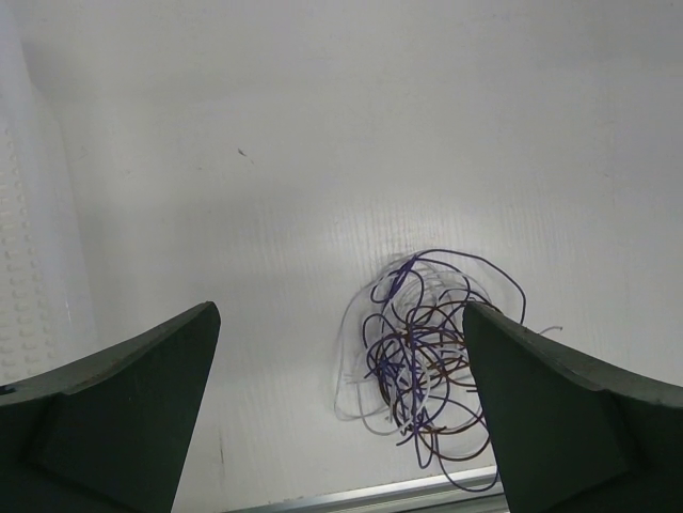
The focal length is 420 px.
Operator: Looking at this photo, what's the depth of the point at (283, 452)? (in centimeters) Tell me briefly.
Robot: Somewhere near 32.4cm.
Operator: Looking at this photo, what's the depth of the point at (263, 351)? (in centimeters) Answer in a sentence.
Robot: It's roughly 31.9cm from the lens.
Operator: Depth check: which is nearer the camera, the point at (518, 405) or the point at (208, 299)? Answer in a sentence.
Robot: The closer one is the point at (518, 405).
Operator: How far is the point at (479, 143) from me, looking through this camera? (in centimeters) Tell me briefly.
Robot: Roughly 32.3cm.
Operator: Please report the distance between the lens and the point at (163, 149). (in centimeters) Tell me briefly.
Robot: Somewhere near 31.0cm.
